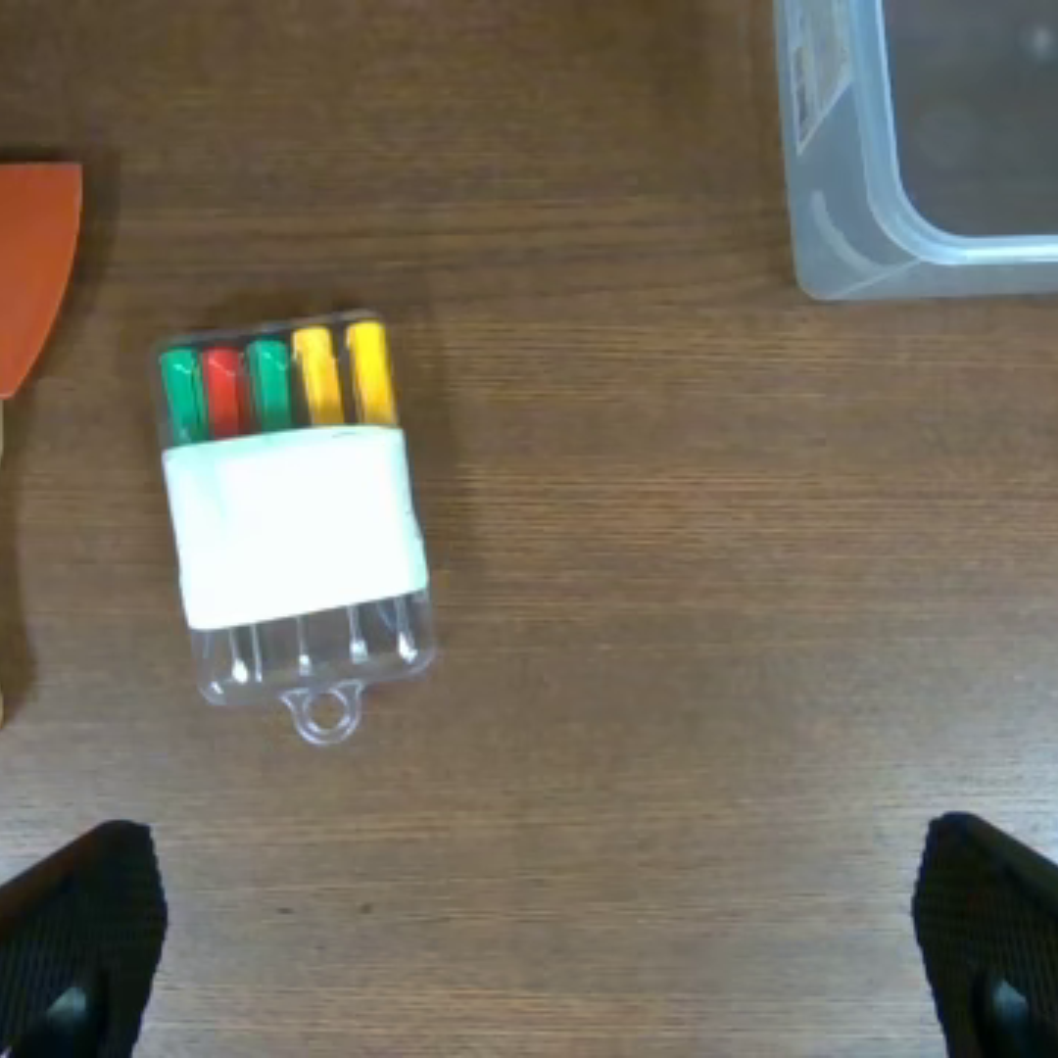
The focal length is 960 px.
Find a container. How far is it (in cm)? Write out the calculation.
Position in the image: (280, 409)
Edge pixels: (178, 551), (413, 517)
Size in the image = √((413 − 178)² + (551 − 517)²) = 237 px
Real size ≈ 6.8 cm
Distance = focal length × real size / size in the image = 960 × 6.8 / 237 = 27.5 cm
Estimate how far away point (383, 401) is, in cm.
29.2
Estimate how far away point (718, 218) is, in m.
0.308
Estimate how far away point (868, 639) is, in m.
0.313
